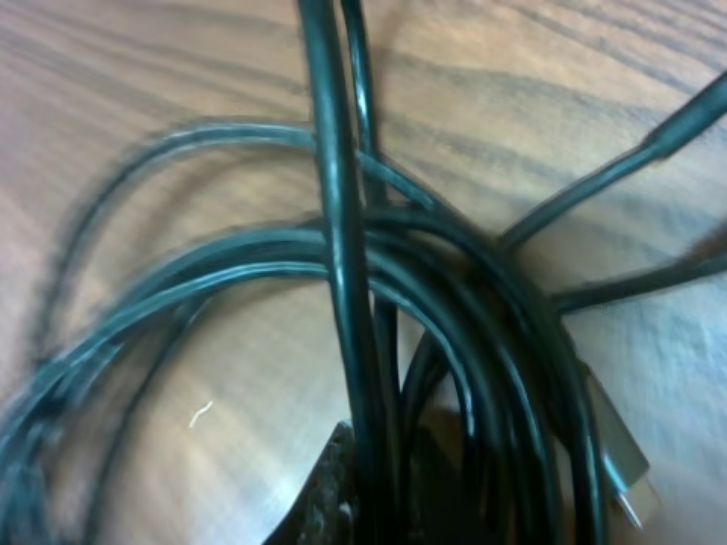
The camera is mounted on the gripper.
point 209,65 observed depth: 14.2 centimetres.
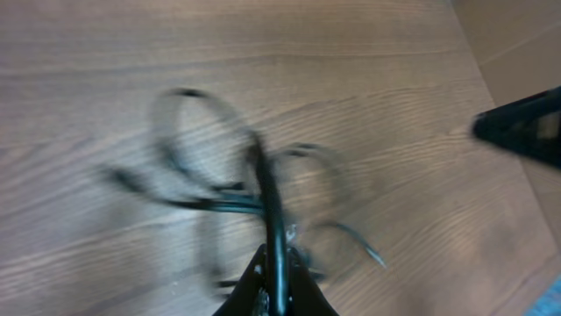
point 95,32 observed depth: 38.4 centimetres.
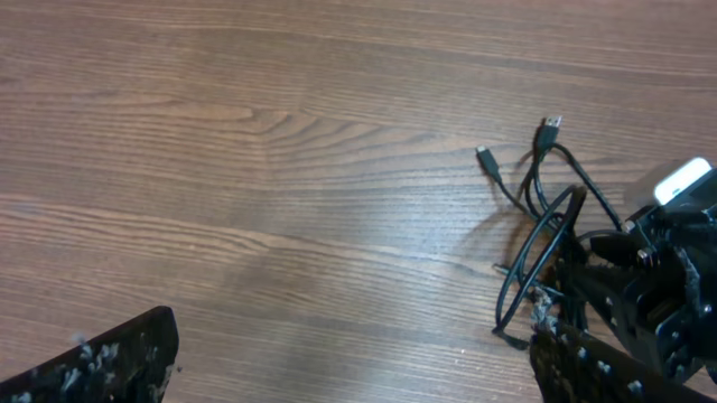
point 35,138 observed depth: 36.9 centimetres.
